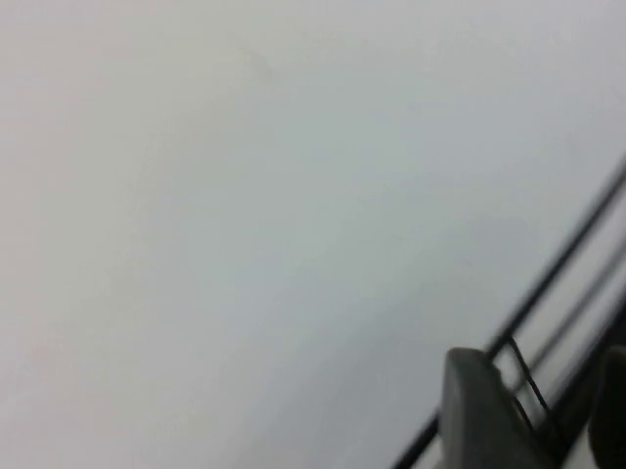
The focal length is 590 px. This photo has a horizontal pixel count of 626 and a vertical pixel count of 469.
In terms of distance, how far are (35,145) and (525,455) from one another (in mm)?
189

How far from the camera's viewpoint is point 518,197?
1.297 ft

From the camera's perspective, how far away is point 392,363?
367 millimetres

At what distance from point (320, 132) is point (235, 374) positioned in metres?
0.127

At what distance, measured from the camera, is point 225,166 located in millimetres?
256

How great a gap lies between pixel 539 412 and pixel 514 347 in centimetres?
8.2

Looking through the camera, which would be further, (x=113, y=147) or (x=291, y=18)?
(x=291, y=18)

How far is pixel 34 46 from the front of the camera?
197 millimetres

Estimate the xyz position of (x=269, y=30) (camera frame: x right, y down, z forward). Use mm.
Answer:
(-17, -91, 253)

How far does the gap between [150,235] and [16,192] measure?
5.4cm

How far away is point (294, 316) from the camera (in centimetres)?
30.7

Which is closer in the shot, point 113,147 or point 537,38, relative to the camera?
point 113,147

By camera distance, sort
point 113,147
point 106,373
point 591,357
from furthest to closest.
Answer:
point 591,357
point 106,373
point 113,147

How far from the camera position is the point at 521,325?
17.51 inches

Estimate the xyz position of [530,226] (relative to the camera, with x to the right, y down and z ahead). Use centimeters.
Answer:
(15.4, -1.2, 41.6)

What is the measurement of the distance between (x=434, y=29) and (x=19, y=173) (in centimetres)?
21.4

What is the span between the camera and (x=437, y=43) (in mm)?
314

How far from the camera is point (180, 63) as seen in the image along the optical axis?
23.1cm

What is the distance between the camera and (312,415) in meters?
0.339

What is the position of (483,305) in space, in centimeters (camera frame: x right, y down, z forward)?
(11.9, 4.3, 40.6)

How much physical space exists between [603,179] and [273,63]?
1.021 feet

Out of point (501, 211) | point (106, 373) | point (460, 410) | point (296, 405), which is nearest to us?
point (460, 410)

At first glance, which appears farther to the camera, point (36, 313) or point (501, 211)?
point (501, 211)
